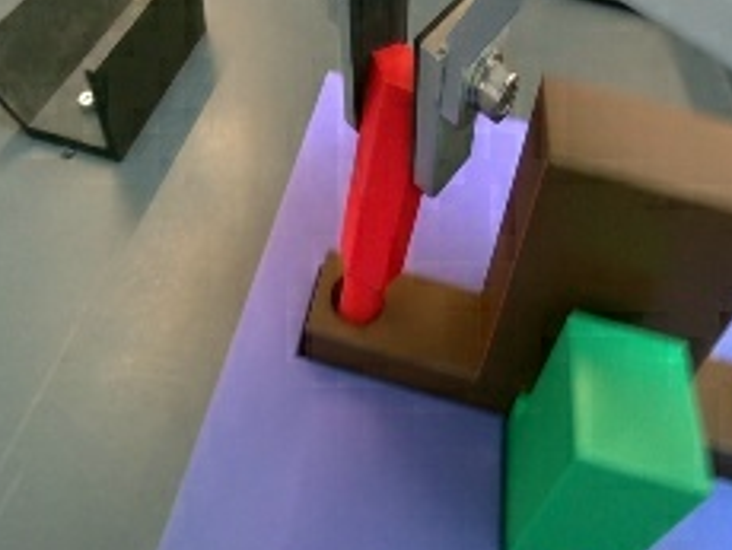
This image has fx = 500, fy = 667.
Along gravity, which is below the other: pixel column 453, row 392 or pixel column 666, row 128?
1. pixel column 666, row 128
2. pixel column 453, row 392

2

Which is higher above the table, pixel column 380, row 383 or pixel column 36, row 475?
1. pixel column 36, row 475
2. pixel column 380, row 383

2

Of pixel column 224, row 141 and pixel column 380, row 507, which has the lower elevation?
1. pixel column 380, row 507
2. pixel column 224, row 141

2

